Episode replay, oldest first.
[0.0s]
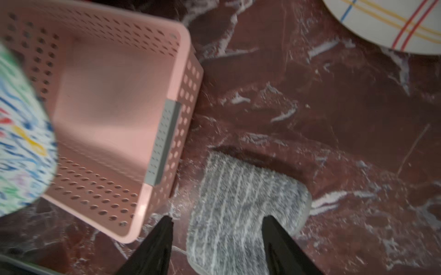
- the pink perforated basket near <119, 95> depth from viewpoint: 0.257 m.
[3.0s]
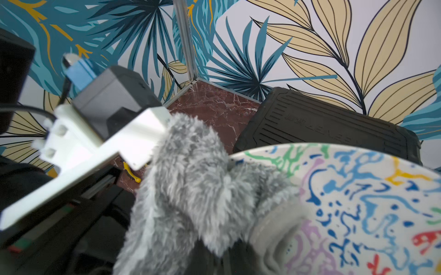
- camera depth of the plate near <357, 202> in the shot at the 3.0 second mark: 0.085 m.
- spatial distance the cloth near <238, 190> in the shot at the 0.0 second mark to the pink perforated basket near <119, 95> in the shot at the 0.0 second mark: 0.235 m.
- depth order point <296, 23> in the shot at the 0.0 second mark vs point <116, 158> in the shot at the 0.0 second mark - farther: Point <116, 158> in the shot at the 0.0 second mark.
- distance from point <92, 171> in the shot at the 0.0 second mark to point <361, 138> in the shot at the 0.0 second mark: 0.378 m.
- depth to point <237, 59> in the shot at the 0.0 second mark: 0.213 m.
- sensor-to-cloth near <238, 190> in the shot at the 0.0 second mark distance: 0.179 m.
